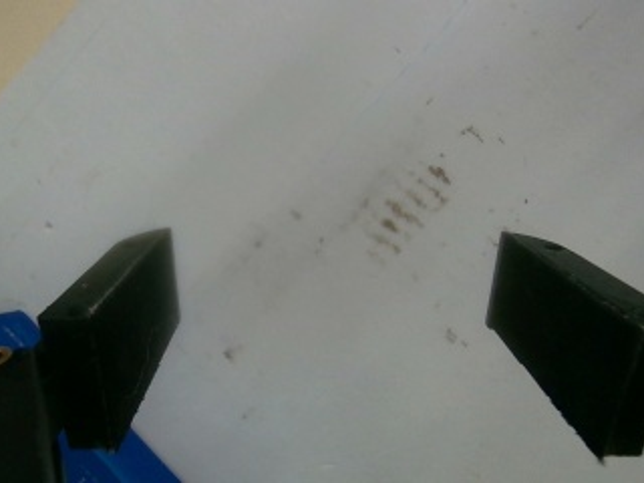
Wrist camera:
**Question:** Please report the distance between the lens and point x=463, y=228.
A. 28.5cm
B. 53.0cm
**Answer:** A. 28.5cm

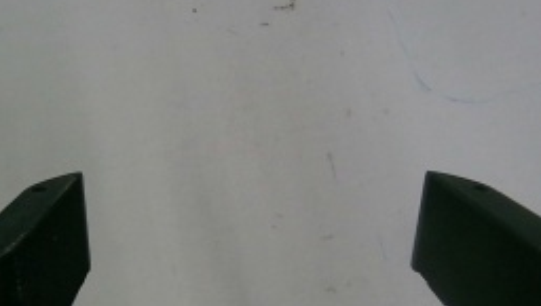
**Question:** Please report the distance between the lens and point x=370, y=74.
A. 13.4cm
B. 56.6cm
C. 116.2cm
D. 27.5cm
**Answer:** D. 27.5cm

